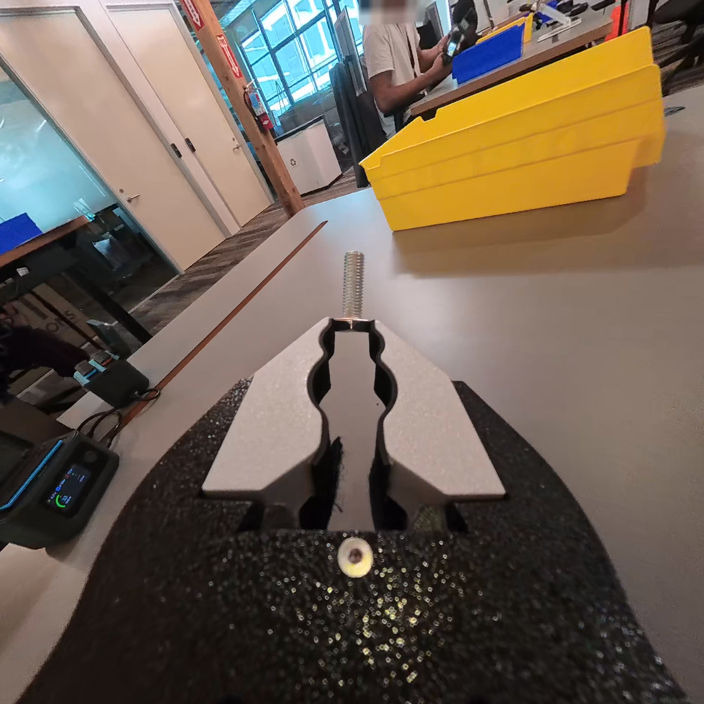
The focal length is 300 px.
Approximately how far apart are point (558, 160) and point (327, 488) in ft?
1.207

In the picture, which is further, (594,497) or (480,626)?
(594,497)

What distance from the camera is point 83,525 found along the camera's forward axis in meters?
0.240

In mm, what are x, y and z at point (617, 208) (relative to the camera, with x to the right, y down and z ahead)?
(256, -138, 285)

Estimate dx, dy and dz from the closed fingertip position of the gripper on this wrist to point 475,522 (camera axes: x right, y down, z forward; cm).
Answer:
(2.4, 4.9, -9.4)

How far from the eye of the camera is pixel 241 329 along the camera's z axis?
40.5 cm

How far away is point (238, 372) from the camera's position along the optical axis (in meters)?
0.327

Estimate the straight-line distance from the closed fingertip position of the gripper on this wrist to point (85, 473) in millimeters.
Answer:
276

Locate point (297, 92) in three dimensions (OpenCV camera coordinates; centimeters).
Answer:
(-87.1, -415.2, 472.7)

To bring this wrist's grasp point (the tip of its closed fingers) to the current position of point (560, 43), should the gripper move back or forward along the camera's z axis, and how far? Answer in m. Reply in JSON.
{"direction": "forward", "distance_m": 0.981}

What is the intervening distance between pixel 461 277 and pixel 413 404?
0.250m

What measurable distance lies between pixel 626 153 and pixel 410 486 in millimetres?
372

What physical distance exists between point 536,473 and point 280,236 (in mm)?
726

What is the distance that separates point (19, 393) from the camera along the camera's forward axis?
243.4 cm

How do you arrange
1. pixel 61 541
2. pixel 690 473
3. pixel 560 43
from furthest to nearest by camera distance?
pixel 560 43
pixel 61 541
pixel 690 473

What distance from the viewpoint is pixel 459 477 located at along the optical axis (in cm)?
6.6

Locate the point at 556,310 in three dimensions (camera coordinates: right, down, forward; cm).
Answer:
(15.4, -3.1, 22.3)

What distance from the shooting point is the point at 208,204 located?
4023 millimetres

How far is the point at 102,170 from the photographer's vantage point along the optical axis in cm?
308.2

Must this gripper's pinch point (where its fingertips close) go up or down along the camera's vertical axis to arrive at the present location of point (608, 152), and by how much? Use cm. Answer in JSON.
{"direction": "up", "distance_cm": 16.8}

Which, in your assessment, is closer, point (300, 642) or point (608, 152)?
point (300, 642)

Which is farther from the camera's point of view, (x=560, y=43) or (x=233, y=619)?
(x=560, y=43)

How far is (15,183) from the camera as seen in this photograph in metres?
2.607

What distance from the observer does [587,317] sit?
0.680 ft

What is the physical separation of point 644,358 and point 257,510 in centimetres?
22.2

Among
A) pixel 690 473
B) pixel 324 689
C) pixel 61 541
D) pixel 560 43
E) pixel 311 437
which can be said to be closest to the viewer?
pixel 324 689

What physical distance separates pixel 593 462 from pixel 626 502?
0.064 feet
